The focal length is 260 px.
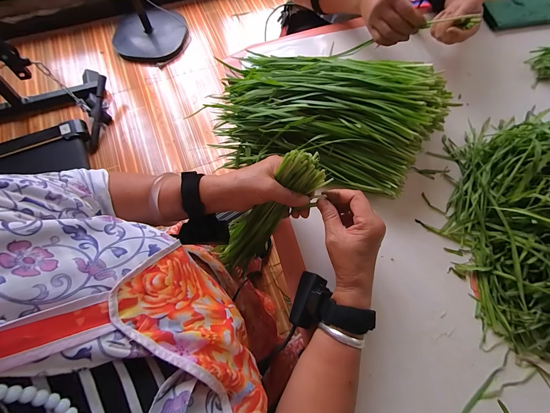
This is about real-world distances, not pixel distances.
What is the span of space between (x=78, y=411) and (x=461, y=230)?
0.487 m

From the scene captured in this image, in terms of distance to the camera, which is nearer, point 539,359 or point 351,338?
point 351,338

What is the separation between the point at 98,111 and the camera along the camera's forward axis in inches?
52.19

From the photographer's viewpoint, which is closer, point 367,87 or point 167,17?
point 367,87

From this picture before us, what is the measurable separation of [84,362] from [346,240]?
25.6cm

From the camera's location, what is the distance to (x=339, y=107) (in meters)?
0.387

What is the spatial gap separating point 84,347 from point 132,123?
1.443m

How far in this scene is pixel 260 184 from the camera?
0.313 metres

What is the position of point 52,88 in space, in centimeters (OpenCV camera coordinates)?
(-119.7, -63.2, 137.2)

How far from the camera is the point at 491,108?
1.603 feet

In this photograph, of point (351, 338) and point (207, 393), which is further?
point (351, 338)

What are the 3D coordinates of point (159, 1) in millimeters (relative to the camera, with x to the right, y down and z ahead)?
(-741, -1313, 1633)

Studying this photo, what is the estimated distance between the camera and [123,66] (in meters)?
1.489

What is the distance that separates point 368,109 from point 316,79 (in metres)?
0.098

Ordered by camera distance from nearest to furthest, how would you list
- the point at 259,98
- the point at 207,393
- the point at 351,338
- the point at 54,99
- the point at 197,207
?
1. the point at 207,393
2. the point at 351,338
3. the point at 197,207
4. the point at 259,98
5. the point at 54,99

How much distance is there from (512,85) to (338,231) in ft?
1.726

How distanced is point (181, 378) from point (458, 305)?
1.229 feet

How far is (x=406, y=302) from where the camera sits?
37.3 cm

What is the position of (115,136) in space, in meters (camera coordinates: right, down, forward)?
(-0.835, -0.366, 1.341)

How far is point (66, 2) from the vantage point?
4.942 feet

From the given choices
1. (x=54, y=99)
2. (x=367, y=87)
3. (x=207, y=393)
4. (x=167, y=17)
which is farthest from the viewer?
(x=167, y=17)

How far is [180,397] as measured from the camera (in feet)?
0.652

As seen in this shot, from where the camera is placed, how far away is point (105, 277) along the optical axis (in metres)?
0.215
